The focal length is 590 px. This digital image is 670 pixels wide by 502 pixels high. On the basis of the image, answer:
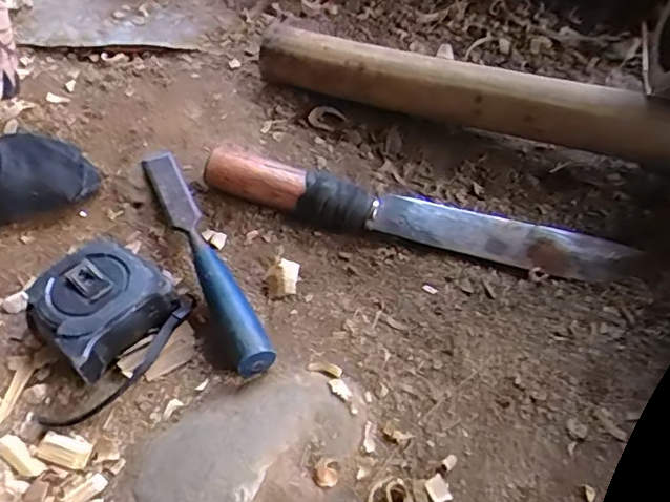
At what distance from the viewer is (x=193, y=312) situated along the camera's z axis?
423 millimetres

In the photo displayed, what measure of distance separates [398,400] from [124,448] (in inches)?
6.89

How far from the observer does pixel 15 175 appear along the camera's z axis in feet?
1.540

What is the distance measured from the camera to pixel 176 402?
0.378 m

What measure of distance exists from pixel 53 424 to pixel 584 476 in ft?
1.083

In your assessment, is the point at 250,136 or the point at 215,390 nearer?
the point at 215,390

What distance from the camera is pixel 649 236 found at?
1.515 ft

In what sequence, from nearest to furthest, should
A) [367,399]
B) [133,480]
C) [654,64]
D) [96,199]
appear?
[133,480] → [367,399] → [654,64] → [96,199]

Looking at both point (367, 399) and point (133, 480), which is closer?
point (133, 480)

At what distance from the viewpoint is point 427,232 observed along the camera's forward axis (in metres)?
0.460

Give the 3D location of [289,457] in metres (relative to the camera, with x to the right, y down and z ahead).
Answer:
(-0.027, 0.123, 0.349)

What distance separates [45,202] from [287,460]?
0.941 feet

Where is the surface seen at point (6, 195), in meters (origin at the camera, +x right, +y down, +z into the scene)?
(-0.257, -0.043, 0.459)

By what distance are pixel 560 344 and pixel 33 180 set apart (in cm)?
42.0

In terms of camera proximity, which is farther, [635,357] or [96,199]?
[96,199]

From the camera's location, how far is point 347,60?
20.31 inches

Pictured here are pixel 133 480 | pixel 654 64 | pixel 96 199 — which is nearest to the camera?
pixel 133 480

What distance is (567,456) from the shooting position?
0.363 m

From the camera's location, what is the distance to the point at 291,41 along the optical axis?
1.728 ft

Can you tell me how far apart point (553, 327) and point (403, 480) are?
0.161 m

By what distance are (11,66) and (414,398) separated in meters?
0.385

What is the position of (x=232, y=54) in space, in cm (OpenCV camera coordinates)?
(-10.4, -20.1, 59.8)

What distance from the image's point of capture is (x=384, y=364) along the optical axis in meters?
0.398
